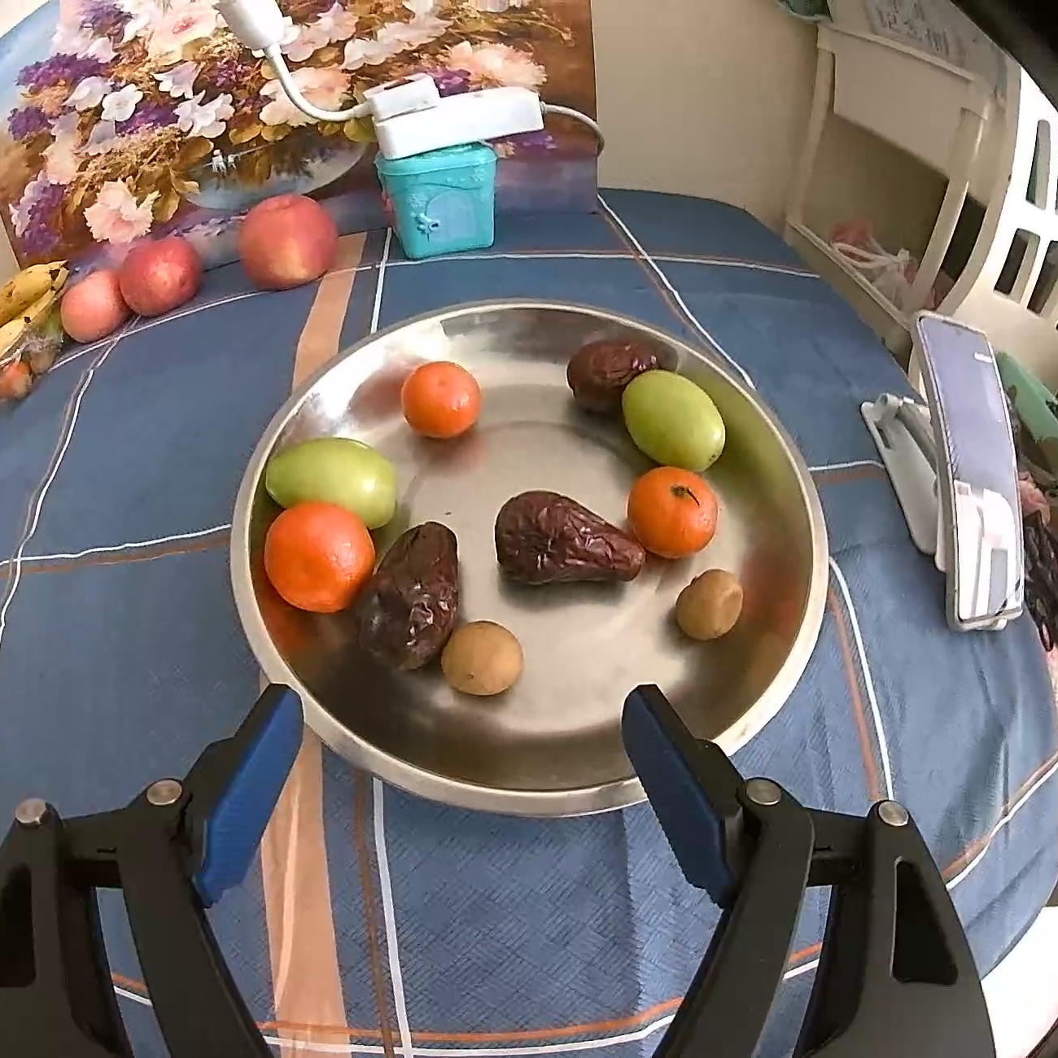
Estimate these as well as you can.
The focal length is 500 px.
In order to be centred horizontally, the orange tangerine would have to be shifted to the right.
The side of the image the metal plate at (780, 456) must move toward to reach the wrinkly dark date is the left.
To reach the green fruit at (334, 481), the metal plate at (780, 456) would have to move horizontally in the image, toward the left.
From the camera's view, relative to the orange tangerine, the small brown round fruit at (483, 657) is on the right.
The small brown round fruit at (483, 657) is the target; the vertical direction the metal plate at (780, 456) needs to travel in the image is down.
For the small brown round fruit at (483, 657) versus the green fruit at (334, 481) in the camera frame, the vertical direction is down.
